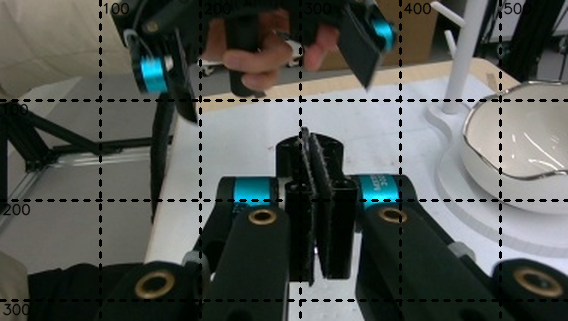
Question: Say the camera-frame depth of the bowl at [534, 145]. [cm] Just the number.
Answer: 34.6

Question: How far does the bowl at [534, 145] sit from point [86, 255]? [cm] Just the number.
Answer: 145.5

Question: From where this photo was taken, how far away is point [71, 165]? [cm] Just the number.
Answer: 174.9

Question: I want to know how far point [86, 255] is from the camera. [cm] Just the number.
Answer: 127.9

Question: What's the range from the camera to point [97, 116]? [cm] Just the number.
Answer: 210.5

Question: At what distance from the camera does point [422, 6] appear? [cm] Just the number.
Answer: 179.2

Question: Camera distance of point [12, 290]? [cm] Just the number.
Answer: 37.7

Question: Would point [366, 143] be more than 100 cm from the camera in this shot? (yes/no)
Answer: No

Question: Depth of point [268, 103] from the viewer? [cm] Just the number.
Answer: 56.1

